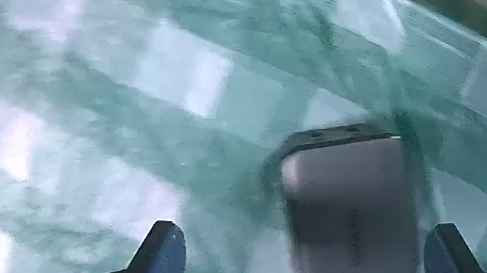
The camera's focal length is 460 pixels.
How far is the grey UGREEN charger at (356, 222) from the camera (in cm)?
15.0
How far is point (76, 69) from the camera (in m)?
0.173
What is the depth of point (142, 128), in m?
0.176
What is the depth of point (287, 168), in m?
0.144
